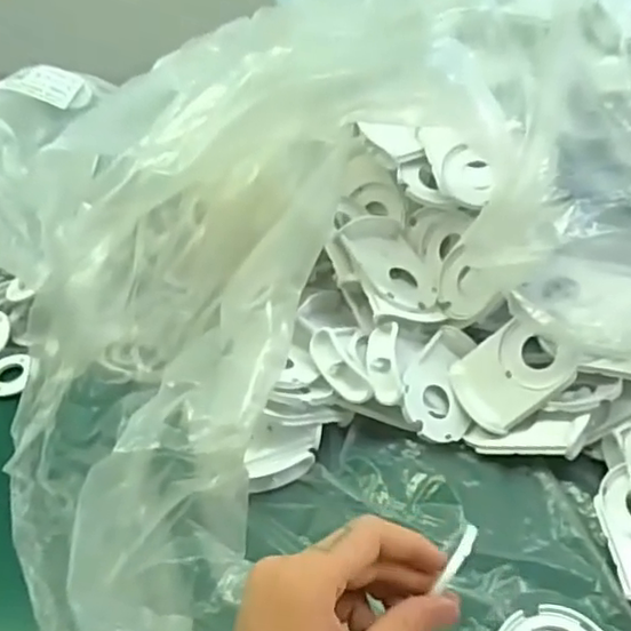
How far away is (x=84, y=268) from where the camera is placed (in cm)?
45.2

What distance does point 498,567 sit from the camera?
395 millimetres

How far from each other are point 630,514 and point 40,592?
1.120ft

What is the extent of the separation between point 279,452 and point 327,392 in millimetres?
50

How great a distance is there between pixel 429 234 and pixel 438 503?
0.200 m

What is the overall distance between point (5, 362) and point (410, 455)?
336mm

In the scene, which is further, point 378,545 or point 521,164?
point 521,164

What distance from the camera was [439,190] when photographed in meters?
0.500

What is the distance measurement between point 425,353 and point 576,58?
21.9cm

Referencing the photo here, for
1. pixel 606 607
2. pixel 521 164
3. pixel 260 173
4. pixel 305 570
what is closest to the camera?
pixel 305 570

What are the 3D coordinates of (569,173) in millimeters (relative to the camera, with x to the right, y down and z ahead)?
(183, -101, 521)

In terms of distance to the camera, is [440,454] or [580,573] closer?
[580,573]

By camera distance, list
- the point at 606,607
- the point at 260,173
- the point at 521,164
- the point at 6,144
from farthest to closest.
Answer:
1. the point at 6,144
2. the point at 260,173
3. the point at 521,164
4. the point at 606,607

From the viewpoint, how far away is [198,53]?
0.545 meters

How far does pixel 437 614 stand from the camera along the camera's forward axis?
0.980ft

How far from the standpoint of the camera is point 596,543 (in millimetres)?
400

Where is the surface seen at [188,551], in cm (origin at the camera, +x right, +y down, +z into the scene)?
(-7.2, 13.5, 39.6)

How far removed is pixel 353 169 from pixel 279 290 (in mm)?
169

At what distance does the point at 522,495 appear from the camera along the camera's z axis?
0.432 m

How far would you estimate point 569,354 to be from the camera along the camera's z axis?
44.3 cm

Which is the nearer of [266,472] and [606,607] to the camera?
[606,607]

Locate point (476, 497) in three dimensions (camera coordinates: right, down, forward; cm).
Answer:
(10.0, 11.4, 43.5)

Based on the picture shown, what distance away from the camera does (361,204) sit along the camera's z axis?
1.845ft
